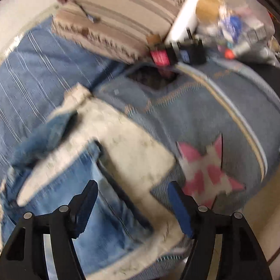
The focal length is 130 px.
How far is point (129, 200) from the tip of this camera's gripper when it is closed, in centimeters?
2.4

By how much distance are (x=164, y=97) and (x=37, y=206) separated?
0.29 meters

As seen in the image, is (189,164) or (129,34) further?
(129,34)

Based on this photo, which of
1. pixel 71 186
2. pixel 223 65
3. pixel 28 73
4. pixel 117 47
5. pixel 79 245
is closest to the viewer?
pixel 79 245

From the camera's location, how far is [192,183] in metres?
0.12

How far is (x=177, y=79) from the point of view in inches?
8.54

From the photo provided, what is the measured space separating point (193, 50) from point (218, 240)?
300 mm

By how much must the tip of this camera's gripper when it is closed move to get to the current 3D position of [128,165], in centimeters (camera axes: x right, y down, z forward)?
(-0.6, -1.2, 3.2)

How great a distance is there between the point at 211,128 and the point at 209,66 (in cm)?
15.5

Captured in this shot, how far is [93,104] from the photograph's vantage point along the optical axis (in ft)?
0.90

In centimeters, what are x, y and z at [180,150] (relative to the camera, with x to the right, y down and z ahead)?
(4.6, 1.2, 14.5)

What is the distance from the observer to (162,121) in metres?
0.17

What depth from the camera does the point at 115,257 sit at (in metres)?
0.10

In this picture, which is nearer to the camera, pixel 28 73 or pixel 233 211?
pixel 233 211

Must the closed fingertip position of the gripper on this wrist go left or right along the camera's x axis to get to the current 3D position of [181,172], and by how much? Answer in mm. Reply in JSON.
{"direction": "right", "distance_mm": 54}

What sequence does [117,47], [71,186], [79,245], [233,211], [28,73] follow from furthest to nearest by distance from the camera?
1. [28,73]
2. [117,47]
3. [71,186]
4. [79,245]
5. [233,211]

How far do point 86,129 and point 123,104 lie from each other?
0.268ft

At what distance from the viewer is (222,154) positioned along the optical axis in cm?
12.9

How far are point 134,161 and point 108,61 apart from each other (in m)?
0.37

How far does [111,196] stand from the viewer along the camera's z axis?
0.429 ft

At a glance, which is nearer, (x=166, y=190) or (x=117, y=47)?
(x=166, y=190)

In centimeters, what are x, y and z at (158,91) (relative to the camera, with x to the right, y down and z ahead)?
(3.2, -8.1, 21.2)

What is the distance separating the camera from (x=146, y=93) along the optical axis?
21.6cm

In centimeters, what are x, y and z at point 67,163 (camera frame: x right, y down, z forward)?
(-12.0, 3.8, 19.6)

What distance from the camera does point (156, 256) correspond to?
9.8cm

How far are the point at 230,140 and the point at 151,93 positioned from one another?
0.14 metres

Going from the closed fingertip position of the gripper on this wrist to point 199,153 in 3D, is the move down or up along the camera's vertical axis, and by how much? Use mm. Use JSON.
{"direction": "up", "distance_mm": 28}
